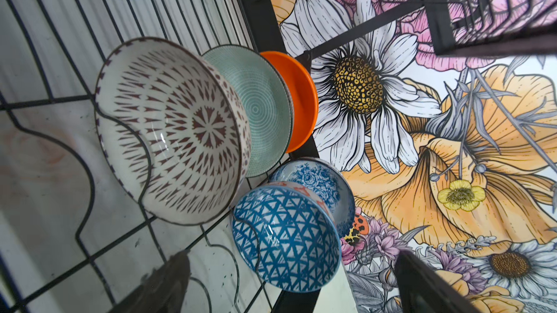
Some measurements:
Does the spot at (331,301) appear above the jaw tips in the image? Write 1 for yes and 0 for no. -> 0
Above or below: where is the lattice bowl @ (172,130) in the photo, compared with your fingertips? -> above
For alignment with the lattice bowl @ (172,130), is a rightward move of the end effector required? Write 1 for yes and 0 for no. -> 0
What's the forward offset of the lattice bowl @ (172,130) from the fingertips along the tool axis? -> 10.6 cm
